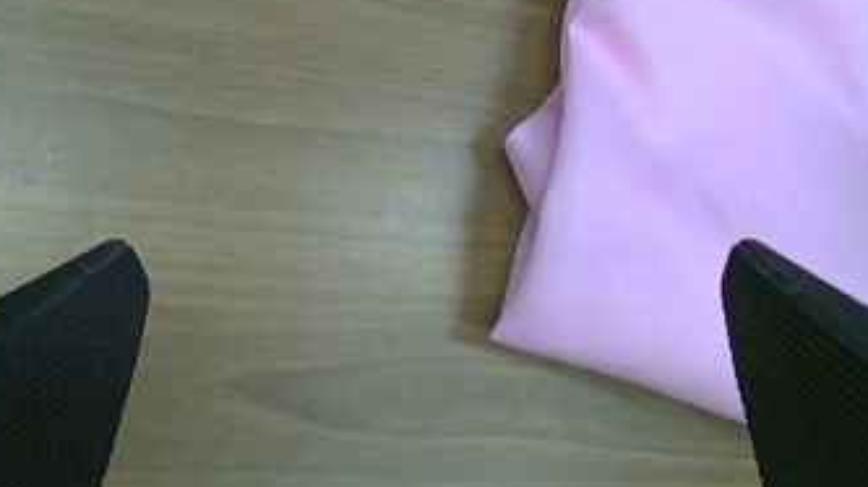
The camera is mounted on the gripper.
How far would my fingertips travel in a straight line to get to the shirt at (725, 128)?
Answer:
Approximately 0.216 m
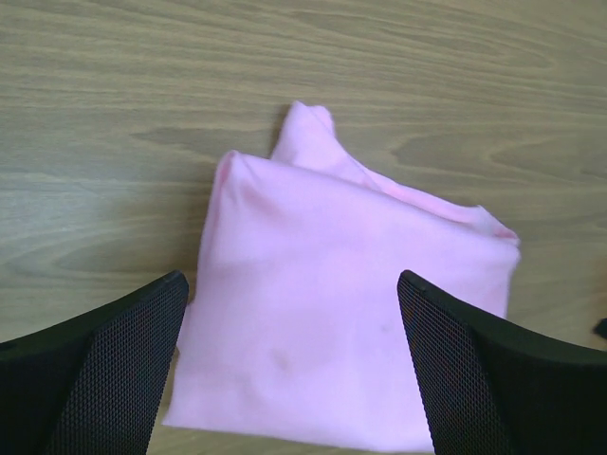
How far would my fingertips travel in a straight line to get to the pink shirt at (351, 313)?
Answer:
Approximately 0.126 m
